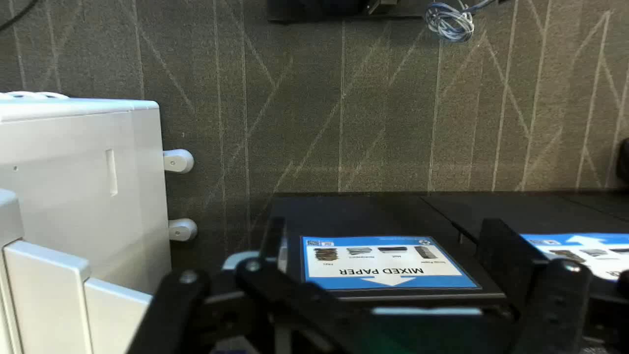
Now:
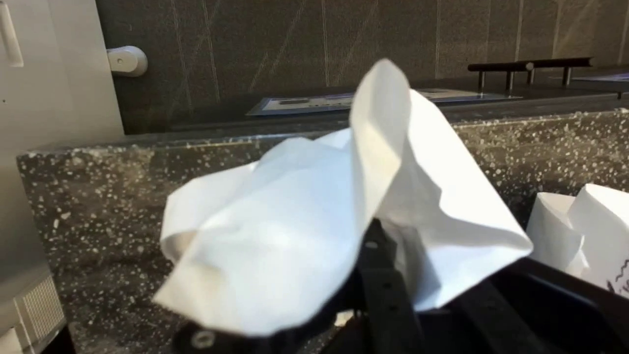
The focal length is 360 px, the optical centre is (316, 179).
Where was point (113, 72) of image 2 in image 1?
[166, 171]
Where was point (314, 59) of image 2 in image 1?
[330, 168]
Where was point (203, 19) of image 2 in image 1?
[243, 132]
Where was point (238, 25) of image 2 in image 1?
[271, 138]
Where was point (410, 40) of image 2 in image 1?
[409, 158]
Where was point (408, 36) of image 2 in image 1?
[408, 155]
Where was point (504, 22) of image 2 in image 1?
[485, 150]
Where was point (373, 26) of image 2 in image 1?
[380, 146]
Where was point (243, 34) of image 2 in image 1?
[274, 145]
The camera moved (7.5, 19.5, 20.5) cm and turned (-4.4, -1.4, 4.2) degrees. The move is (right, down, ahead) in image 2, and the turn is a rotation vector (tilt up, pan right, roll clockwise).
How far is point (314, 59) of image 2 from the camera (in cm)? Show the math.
Same point in image 1: (330, 168)
Lens distortion: small
With the camera's turn undone = (330, 168) rotated by (4.4, 1.4, -4.2) degrees = (337, 139)
Disparity in y = 139 - 59 = 80 px
Pixels from centre = 139 - 179 = -40 px
Depth = (focal length * move down - pixels from centre * move ahead) / disparity = (360 * 19.5 - (-40) * 20.5) / 80 = (7020 - (-820)) / 80 = 7840 / 80 = 98.0 cm
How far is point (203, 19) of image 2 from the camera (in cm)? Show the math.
Same point in image 1: (243, 132)
Lens distortion: small
With the camera's turn undone = (243, 132) rotated by (4.4, 1.4, -4.2) degrees = (247, 109)
Disparity in y = 109 - 19 = 90 px
Pixels from centre = 109 - 179 = -70 px
Depth = (focal length * move down - pixels from centre * move ahead) / disparity = (360 * 19.5 - (-70) * 20.5) / 90 = (7020 - (-1435)) / 90 = 8455 / 90 = 93.9 cm
